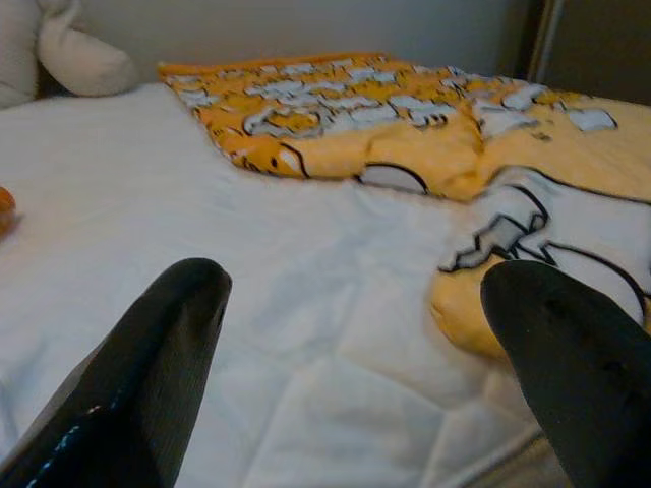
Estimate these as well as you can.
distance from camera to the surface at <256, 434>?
26.3 cm, roughly.
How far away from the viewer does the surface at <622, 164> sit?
I'd say 41.0 cm.
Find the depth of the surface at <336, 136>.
About 57.4 cm.
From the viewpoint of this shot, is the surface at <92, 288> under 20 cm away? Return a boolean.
False
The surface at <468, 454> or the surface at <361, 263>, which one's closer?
The closer one is the surface at <468, 454>.
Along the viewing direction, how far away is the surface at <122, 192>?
It's roughly 54.5 cm from the lens.
